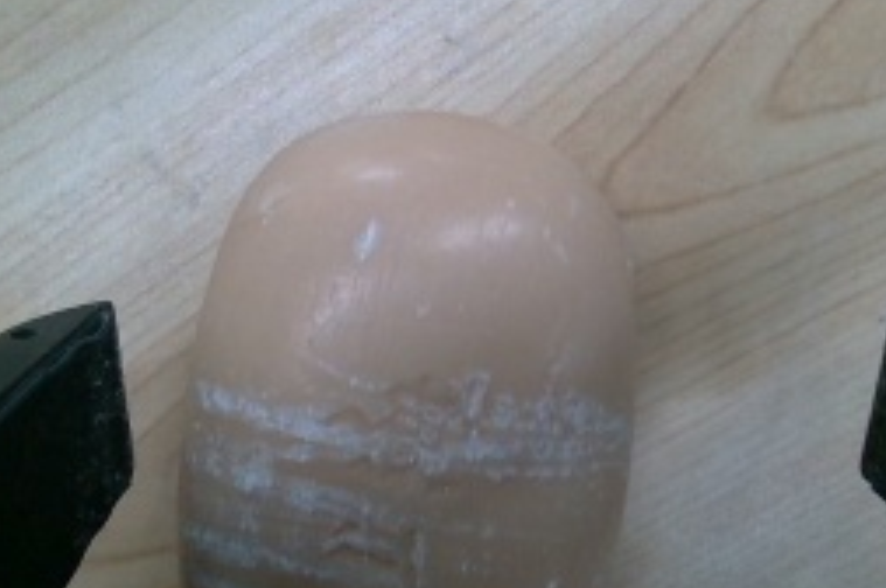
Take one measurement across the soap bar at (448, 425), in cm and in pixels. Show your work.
True size ~ 4.7 cm
Edges: (187, 425), (632, 425)
Apparent size = 632 - 187 = 445 px
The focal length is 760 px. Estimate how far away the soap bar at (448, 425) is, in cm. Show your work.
Distance = focal length * true size / apparent size = 760 * 4.7 / 445 = 8.0 cm
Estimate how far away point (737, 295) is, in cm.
11.3
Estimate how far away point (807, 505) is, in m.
0.12
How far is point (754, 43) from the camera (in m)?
0.11
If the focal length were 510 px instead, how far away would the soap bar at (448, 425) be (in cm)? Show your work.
Distance = focal length * true size / apparent size = 510 * 4.7 / 445 = 5.4 cm
